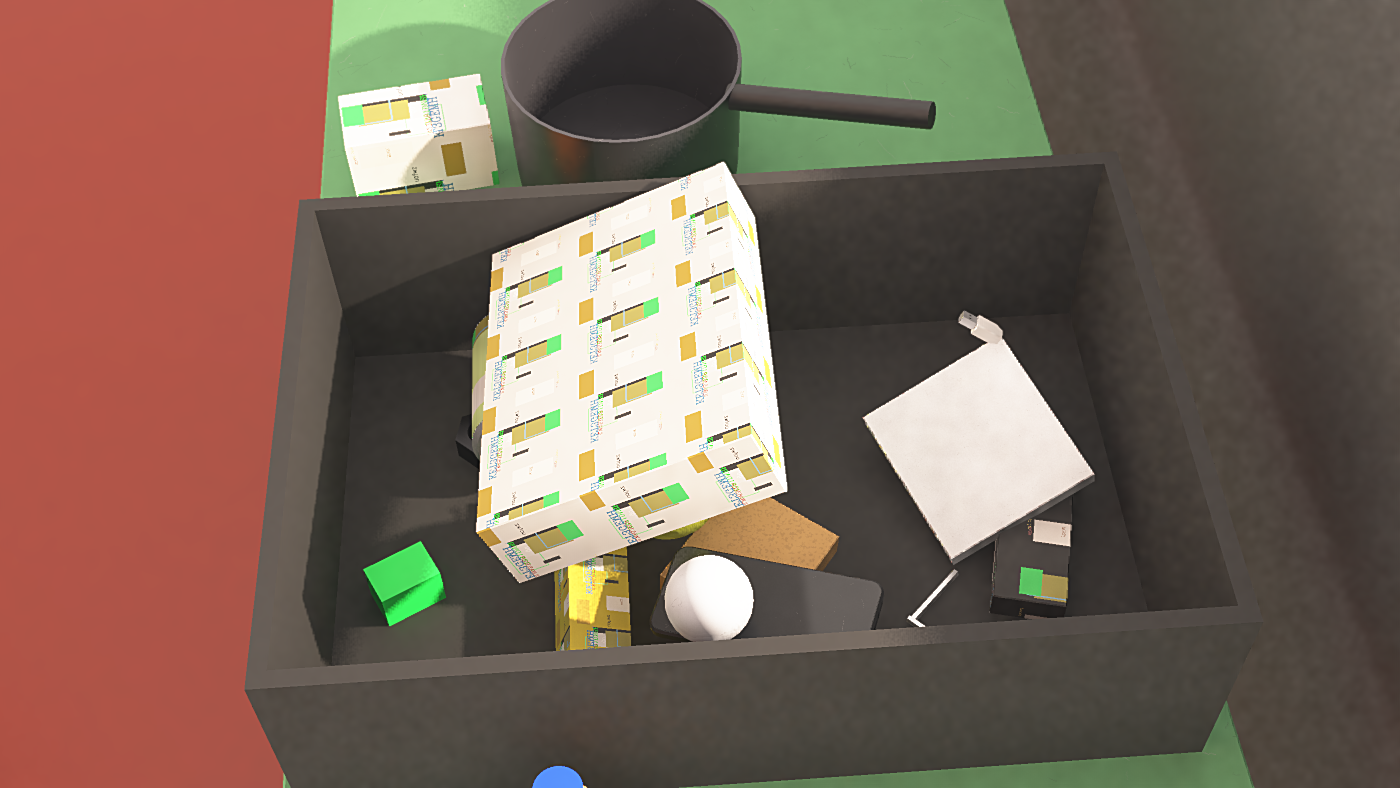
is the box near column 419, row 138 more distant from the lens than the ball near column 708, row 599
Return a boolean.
true
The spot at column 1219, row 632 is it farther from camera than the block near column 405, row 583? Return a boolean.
false
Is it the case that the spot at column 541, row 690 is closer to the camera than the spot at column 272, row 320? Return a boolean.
true
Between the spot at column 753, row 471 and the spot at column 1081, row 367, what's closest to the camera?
the spot at column 753, row 471
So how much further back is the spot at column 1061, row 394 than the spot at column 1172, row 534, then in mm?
~190 millimetres
